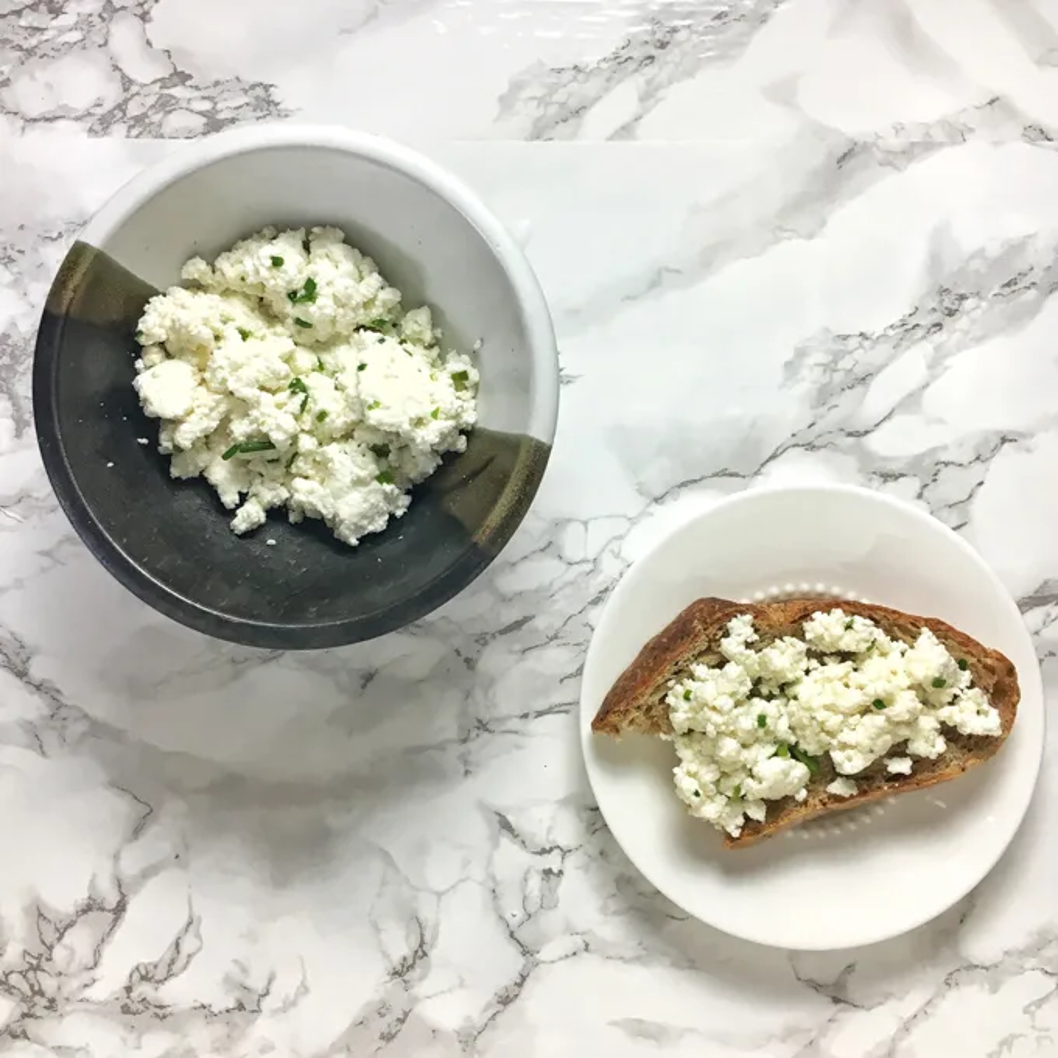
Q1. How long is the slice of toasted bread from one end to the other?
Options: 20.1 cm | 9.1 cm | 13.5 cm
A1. 13.5 cm

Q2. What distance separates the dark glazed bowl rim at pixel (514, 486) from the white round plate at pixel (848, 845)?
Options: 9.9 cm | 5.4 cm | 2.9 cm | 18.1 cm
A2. 18.1 cm

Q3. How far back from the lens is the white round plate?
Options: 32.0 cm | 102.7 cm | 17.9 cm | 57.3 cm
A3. 57.3 cm

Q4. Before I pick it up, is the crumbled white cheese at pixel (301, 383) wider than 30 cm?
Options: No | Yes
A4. No

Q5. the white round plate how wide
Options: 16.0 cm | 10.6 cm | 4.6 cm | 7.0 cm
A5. 16.0 cm

